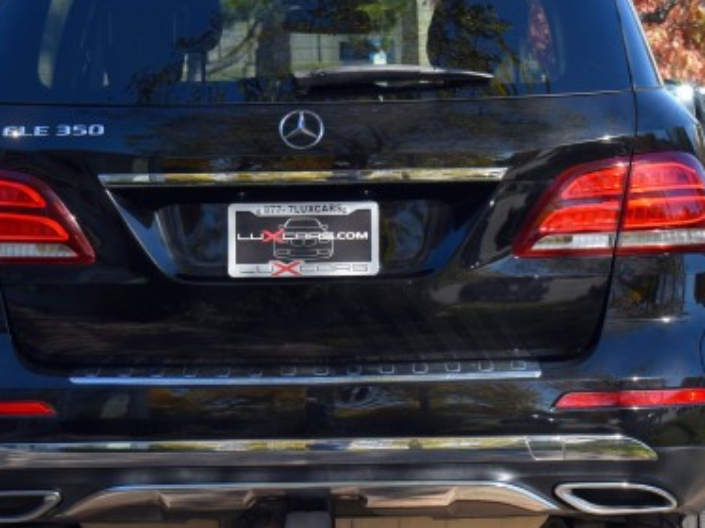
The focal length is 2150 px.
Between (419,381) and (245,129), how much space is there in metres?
0.71

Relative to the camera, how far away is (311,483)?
4878 millimetres

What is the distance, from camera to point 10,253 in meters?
4.99

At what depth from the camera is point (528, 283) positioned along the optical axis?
194 inches

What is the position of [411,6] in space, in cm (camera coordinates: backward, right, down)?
(-516, 14, -62)

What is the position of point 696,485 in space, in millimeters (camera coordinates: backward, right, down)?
(-5017, 797, 514)

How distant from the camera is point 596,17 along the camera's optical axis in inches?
203

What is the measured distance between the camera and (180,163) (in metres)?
4.96

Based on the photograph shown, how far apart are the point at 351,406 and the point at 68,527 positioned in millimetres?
890

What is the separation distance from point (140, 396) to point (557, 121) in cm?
115

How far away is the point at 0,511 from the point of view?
4997mm

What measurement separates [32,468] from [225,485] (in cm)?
44

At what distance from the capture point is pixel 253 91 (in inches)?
200

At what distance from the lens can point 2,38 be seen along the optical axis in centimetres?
517

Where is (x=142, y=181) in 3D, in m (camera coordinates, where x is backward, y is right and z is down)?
(-4.97, -0.49, -0.19)

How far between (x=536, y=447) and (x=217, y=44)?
1.22 metres

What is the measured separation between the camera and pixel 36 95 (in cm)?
510

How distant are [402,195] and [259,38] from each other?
0.54 m
